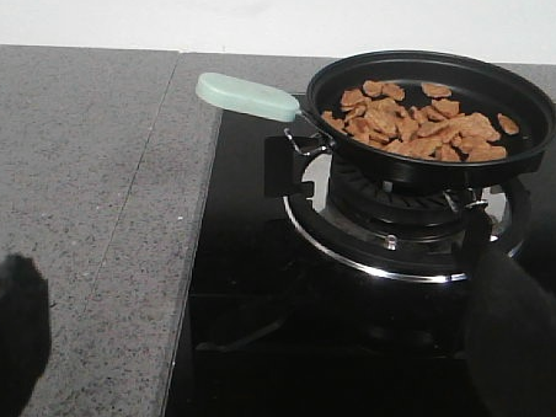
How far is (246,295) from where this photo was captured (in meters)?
0.379

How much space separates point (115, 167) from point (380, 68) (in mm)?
227

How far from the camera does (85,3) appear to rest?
639mm

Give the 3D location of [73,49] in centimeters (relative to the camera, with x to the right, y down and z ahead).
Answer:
(-22.8, -17.7, 66.5)

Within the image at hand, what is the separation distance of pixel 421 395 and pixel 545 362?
25.6 cm

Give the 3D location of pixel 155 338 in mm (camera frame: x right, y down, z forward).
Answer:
(-71, 75, 354)

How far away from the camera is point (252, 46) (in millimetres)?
668

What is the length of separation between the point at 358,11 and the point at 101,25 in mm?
281

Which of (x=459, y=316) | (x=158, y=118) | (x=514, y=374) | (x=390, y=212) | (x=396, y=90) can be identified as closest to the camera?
(x=514, y=374)

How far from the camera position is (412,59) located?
1.534ft

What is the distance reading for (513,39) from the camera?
65.9 centimetres

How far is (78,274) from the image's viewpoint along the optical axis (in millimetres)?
393

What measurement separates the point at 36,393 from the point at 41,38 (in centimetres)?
46.5

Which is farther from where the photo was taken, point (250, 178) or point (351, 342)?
point (250, 178)

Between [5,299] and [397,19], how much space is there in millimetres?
624

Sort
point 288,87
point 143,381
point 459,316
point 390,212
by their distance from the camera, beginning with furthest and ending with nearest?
point 288,87 > point 390,212 > point 459,316 > point 143,381

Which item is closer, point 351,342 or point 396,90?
point 351,342

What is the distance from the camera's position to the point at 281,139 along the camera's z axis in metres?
0.402

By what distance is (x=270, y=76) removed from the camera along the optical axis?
631mm

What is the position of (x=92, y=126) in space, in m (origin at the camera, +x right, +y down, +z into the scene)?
(-0.166, -0.074, 0.539)

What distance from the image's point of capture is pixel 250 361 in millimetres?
340

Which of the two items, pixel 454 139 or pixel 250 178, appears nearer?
pixel 454 139

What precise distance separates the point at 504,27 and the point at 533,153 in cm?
35.7
